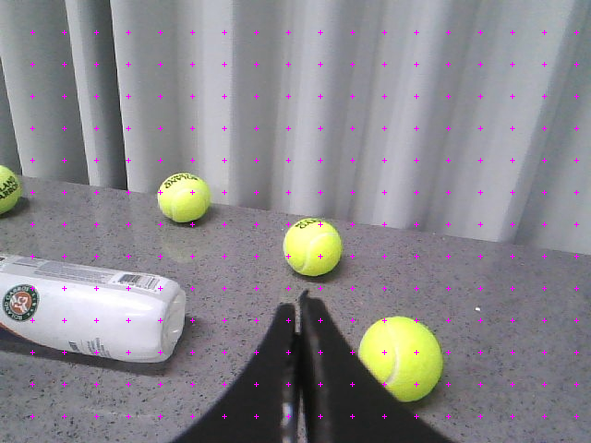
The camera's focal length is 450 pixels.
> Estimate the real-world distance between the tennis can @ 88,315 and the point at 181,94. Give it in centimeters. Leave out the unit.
39.4
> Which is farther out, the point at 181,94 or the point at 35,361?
point at 181,94
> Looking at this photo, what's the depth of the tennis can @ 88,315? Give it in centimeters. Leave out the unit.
36.2
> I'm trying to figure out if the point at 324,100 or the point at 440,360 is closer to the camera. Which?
point at 440,360
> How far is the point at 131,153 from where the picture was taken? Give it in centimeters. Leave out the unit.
68.2
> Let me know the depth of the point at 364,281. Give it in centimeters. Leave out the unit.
53.1
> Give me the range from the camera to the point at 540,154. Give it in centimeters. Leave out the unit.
60.6
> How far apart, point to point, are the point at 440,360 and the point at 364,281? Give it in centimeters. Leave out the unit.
17.3
